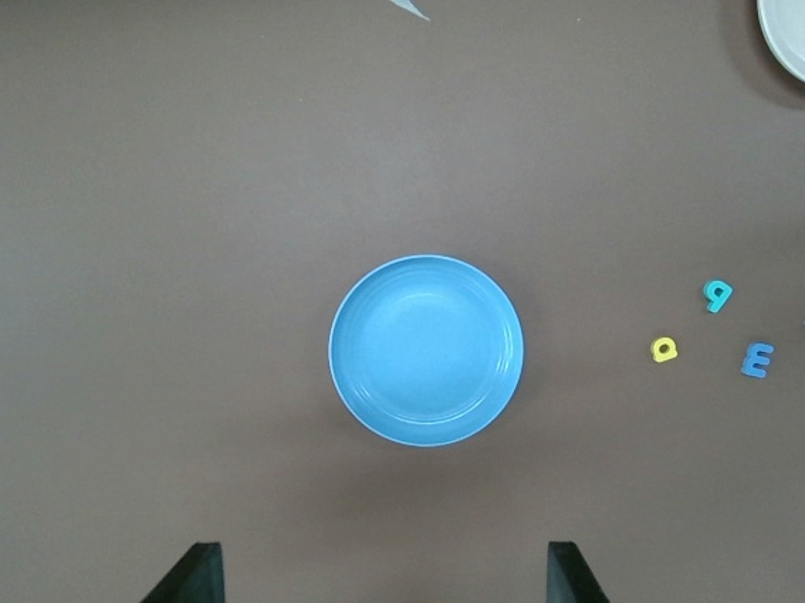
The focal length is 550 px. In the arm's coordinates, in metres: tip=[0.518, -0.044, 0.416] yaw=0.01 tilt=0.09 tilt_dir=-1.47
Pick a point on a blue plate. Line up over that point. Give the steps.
Blue plate: pixel (426, 351)
Where the gripper would land: (408, 336)
Offset right in the picture ≈ 0.018 m
Offset up in the picture ≈ -0.016 m
Picture right, in the arm's axes = (cos(yaw), sin(yaw)) = (cos(0.01), sin(0.01)) = (1.000, 0.010)
Picture up, in the arm's axes = (-sin(yaw), cos(yaw)) = (-0.010, 1.000)
Move = offset right × picture right + offset up × picture up = 0.018 × (1.000, 0.010) + (-0.016) × (-0.010, 1.000) = (0.018, -0.016) m
Target = tip + move = (0.518, -0.044) + (0.018, -0.016) = (0.536, -0.060) m
Distance to move = √(0.018² + (-0.016)²) = 0.024 m
Lined up before the move (within 0.02 m)? 0.024 ≥ 0.02, so no
